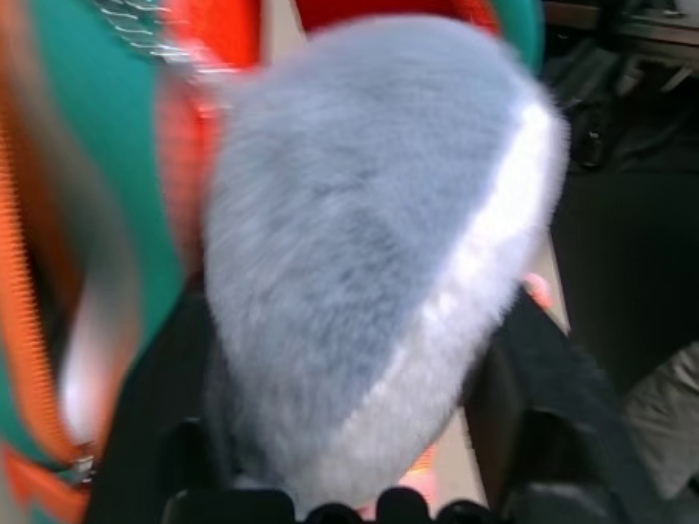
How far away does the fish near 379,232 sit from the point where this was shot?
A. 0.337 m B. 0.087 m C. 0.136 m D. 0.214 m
B.
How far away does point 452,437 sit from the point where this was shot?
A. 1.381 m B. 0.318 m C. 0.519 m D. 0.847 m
B.
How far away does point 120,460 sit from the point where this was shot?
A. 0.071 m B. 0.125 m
A.
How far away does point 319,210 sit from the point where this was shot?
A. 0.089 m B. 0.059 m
A.
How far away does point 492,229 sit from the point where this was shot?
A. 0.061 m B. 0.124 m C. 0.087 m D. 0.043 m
C.
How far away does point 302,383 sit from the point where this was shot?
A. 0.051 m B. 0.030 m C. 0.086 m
C.
